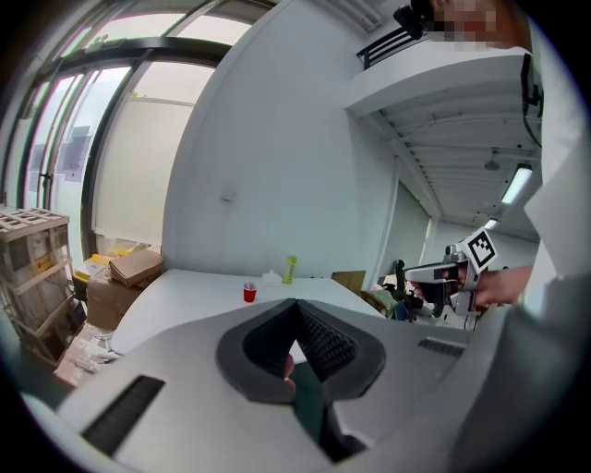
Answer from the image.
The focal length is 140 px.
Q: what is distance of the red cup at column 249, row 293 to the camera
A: 23.0 inches
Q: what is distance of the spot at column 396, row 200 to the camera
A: 86.9 inches
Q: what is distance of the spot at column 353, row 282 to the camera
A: 62.7 inches
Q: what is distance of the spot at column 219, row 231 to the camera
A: 31.6 inches
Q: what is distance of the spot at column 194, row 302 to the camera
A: 18.5 inches
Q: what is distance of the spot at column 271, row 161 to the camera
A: 34.2 inches
